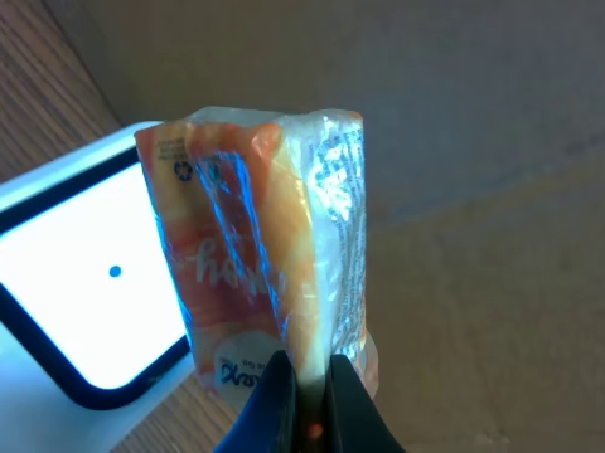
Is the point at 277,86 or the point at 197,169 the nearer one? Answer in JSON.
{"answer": "point at 197,169"}
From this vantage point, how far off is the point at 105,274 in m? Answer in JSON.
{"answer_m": 0.141}
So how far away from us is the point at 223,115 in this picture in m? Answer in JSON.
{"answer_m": 0.086}
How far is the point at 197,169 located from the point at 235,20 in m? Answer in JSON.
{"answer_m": 0.150}
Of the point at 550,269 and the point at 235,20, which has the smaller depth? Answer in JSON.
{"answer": "point at 550,269"}
